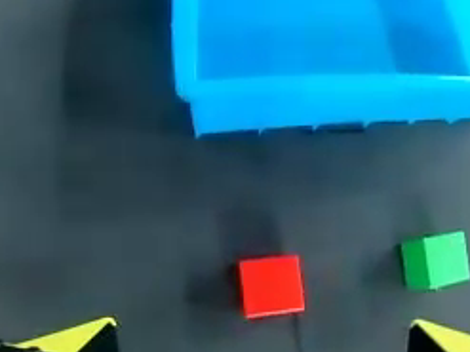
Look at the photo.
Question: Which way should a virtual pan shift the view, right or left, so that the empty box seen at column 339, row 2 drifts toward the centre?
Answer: right

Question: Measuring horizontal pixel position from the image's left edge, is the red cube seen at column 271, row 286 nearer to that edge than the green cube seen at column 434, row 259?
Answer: yes

